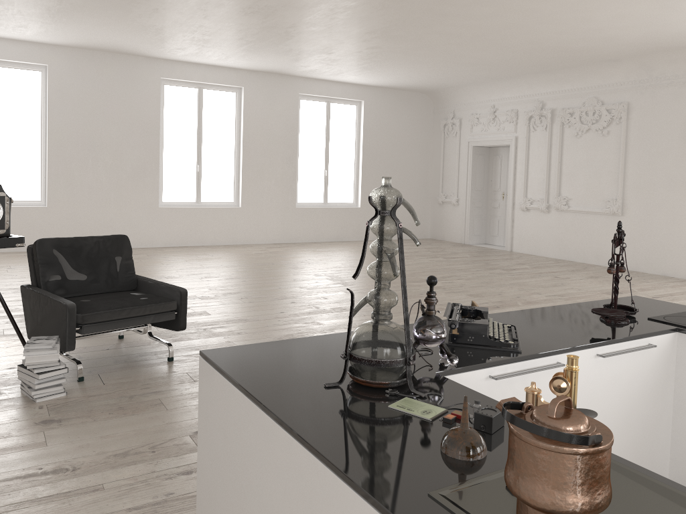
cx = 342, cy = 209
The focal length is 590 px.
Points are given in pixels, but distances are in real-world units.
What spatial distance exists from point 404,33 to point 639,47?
390 centimetres

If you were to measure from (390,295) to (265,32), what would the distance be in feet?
27.3

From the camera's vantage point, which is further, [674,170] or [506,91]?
[506,91]

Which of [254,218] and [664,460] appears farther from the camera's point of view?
[254,218]

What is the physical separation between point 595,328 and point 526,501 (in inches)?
75.5

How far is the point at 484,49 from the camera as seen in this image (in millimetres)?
10193

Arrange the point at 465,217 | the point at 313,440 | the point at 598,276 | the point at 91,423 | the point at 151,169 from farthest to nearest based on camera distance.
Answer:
1. the point at 465,217
2. the point at 151,169
3. the point at 598,276
4. the point at 91,423
5. the point at 313,440

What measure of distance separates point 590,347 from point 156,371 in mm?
3322

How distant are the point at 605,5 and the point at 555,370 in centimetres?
658

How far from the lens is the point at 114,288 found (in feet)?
16.7

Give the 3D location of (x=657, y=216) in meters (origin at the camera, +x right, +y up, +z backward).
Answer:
(5.57, -0.12, -10.49)

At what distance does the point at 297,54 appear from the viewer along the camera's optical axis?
11.1 m

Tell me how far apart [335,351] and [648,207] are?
1010 cm

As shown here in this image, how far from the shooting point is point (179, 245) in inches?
488

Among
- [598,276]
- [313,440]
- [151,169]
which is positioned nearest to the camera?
[313,440]

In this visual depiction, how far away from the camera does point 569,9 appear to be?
771cm

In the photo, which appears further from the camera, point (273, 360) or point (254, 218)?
point (254, 218)

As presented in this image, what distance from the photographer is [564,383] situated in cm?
122

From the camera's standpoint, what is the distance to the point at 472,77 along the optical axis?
1298cm

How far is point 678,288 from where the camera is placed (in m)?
9.08

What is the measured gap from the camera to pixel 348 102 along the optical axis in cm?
1445

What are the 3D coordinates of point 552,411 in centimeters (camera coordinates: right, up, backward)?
(35, -34, -99)

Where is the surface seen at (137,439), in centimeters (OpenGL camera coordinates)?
(-117, -132, -339)
